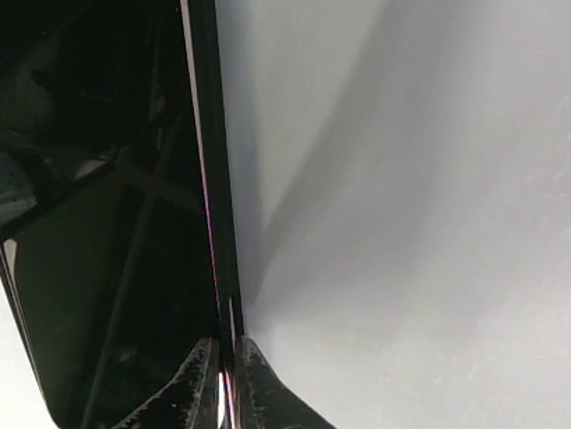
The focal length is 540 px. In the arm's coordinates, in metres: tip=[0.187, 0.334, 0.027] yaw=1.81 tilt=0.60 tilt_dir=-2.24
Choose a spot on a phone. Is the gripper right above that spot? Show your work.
Phone: pixel (77, 55)
Going straight down, the gripper lands at: (236, 320)
Error right in the picture: about -0.035 m
Error up in the picture: about 0.073 m
Picture right, in the arm's axes = (cos(yaw), sin(yaw)) = (cos(1.81), sin(1.81)) = (-0.237, 0.972)
Picture up, in the arm's axes = (-sin(yaw), cos(yaw)) = (-0.972, -0.237)
Move = error right * picture right + error up * picture up = -0.035 * (-0.237, 0.972) + 0.073 * (-0.972, -0.237) = (-0.063, -0.051) m
New position = tip + move = (0.187, 0.334) + (-0.063, -0.051) = (0.124, 0.283) m
Distance to move = sqrt((-0.063)^2 + (-0.051)^2) = 0.081 m
Lined up (within 0.02 m)? 0.081 >= 0.02, so no
